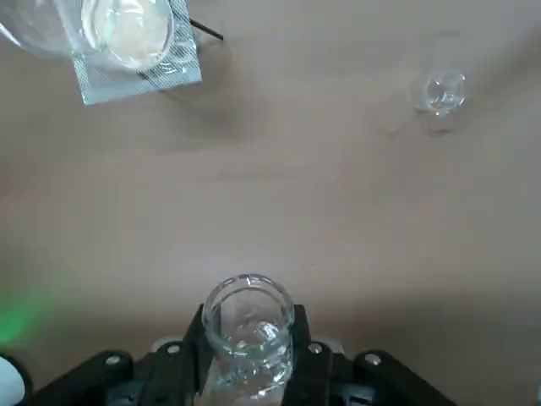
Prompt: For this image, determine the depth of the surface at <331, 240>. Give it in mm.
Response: 503

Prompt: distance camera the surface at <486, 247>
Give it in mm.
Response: 493

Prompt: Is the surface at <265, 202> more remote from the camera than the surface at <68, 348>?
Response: No

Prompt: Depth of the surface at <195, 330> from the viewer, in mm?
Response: 123

